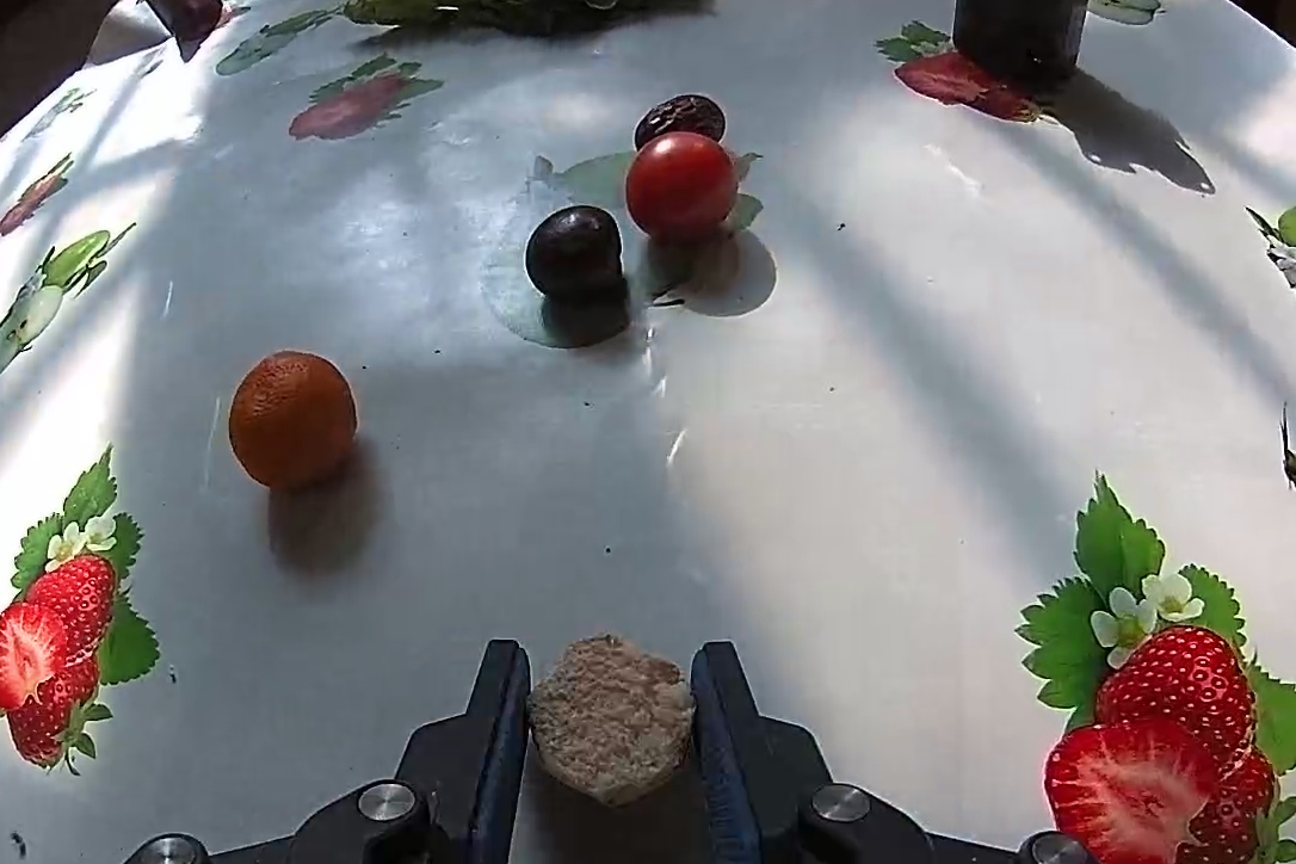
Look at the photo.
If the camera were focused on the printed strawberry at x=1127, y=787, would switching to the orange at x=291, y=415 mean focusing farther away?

yes

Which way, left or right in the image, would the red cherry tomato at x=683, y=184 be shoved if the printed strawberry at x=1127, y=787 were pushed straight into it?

left

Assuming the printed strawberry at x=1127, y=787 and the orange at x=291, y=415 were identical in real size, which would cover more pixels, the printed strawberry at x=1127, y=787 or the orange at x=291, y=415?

the printed strawberry

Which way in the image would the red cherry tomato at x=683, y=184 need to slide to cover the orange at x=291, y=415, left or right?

left

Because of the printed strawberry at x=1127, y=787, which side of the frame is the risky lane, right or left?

right

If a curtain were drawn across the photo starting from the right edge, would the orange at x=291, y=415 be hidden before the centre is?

no

